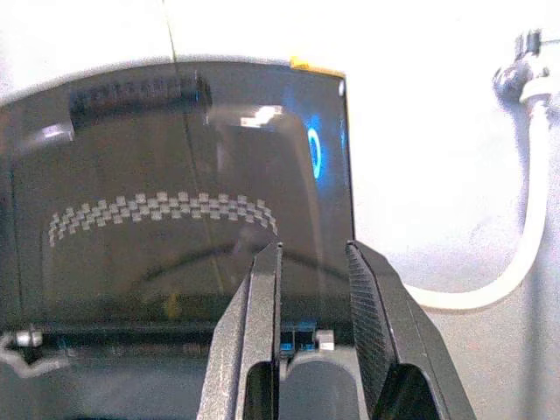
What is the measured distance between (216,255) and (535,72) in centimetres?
44.6

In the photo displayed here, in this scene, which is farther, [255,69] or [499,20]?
[499,20]

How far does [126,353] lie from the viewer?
386 millimetres

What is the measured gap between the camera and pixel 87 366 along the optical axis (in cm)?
38.3

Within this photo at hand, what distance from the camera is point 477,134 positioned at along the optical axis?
500 mm

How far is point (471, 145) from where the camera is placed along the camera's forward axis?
0.503 meters

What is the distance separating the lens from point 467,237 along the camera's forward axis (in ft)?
1.689

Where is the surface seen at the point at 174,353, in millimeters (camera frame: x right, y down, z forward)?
(-112, 156, 374)

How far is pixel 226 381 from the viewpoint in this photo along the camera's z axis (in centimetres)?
6.6

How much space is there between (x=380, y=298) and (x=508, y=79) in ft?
1.689

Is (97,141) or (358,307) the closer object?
(358,307)

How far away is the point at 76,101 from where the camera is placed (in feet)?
1.279

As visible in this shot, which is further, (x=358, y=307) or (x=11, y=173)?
(x=11, y=173)

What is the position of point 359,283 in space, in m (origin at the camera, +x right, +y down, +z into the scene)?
(0.022, 0.021, 0.098)

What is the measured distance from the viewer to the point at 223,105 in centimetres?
35.6

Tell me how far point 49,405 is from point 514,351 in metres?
0.608

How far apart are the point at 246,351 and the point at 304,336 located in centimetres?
29.4

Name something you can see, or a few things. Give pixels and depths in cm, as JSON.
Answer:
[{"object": "white hose", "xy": [528, 259], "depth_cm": 37.6}]
